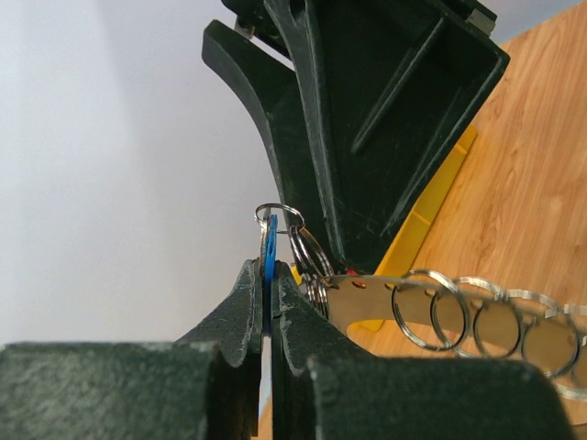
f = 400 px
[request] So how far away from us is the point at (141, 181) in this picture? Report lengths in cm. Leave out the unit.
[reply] 67.9
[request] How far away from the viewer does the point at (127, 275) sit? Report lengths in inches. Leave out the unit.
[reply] 25.7
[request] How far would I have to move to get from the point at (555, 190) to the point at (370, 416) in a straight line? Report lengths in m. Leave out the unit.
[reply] 0.514
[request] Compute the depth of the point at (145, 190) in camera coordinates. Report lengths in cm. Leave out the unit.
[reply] 68.0
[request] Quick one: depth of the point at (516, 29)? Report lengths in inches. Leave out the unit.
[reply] 28.0
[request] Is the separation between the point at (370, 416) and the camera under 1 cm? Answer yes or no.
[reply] no
